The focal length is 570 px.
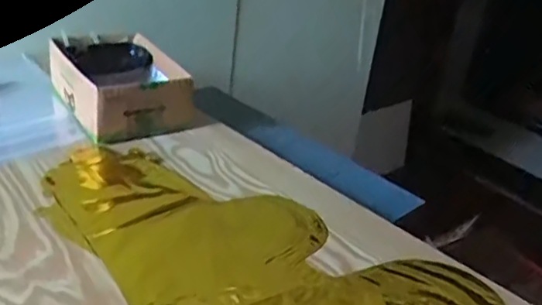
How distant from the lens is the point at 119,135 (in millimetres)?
679

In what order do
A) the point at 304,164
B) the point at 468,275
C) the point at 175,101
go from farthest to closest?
the point at 304,164
the point at 175,101
the point at 468,275

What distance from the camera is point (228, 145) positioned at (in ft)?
2.336

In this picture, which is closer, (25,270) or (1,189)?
(25,270)

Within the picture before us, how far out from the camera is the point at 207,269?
19.91 inches

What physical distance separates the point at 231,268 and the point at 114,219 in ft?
0.429

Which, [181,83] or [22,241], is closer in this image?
[22,241]

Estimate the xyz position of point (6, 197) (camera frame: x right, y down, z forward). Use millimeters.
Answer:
(-261, 45, 566)

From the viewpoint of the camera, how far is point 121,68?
75.8 cm

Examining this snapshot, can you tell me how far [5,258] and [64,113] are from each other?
1.055 feet

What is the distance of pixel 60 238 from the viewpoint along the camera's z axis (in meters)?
0.521

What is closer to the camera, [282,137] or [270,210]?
[270,210]

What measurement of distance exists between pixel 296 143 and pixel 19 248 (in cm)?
42.0

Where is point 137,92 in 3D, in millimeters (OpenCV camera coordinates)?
(-158, -71, 680)

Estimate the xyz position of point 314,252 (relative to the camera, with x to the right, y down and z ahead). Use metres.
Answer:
(0.041, 0.094, 0.539)

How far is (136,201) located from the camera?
22.95 inches

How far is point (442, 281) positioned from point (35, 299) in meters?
0.346

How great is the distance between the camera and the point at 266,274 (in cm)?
50.0

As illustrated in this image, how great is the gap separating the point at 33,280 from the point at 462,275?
14.72 inches

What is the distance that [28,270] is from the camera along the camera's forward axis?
479mm

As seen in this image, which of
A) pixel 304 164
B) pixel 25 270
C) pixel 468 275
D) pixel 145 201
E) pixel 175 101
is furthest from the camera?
pixel 304 164

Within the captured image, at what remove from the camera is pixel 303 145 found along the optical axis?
0.809m

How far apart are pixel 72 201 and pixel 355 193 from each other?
1.219 ft
